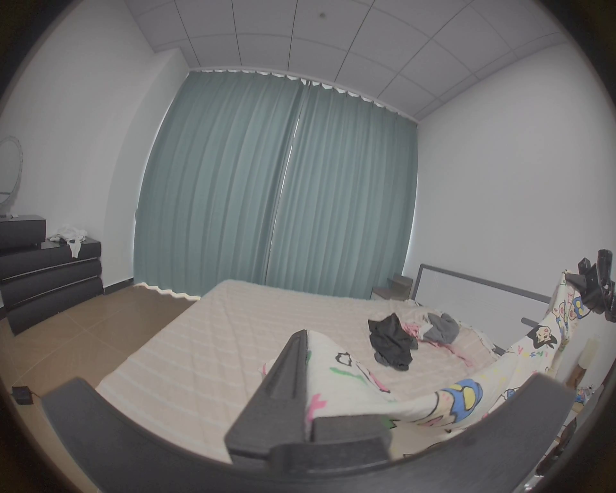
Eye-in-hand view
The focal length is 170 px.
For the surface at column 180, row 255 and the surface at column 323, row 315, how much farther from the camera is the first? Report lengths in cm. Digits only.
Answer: 47
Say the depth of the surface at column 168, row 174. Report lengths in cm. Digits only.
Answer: 143
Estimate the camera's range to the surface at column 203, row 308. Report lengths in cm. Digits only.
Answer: 84
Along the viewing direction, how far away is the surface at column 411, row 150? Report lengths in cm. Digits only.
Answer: 187
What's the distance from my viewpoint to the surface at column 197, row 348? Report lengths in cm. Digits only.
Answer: 53
